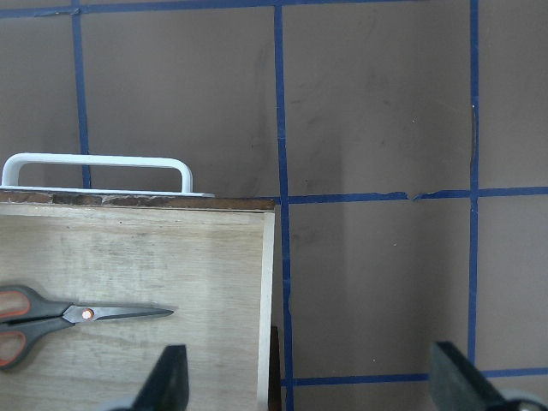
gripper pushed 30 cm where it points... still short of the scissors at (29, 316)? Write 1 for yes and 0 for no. 0
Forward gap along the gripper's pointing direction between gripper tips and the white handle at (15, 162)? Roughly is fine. 20 cm
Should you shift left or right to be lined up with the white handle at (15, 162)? left
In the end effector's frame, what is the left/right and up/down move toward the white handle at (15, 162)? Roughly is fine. left: 24 cm and up: 8 cm
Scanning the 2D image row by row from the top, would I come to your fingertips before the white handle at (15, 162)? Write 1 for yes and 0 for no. 0
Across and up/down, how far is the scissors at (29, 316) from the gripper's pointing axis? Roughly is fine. left: 24 cm and down: 6 cm
